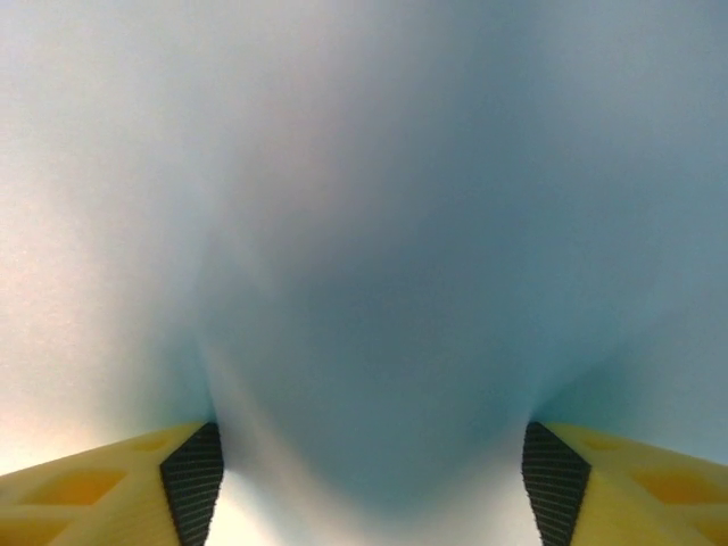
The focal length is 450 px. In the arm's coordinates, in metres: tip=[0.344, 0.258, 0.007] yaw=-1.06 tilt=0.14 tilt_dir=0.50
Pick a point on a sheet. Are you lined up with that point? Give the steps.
Sheet: pixel (375, 228)
Spot straight below the gripper: (372, 440)
Error right in the picture ≈ 0.000 m
Error up in the picture ≈ 0.046 m
Picture right, in the arm's axes = (cos(yaw), sin(yaw)) = (cos(-1.06), sin(-1.06)) = (0.489, -0.872)
Picture up, in the arm's axes = (-sin(yaw), cos(yaw)) = (0.872, 0.489)
Move = error right × picture right + error up × picture up = 0.000 × (0.489, -0.872) + 0.046 × (0.872, 0.489) = (0.040, 0.022) m
New position = tip + move = (0.344, 0.258) + (0.040, 0.022) = (0.384, 0.280) m
Length of the move = √(0.040² + 0.022²) = 0.046 m
Lined up (within 0.02 m)? 0.046 ≥ 0.02, so no
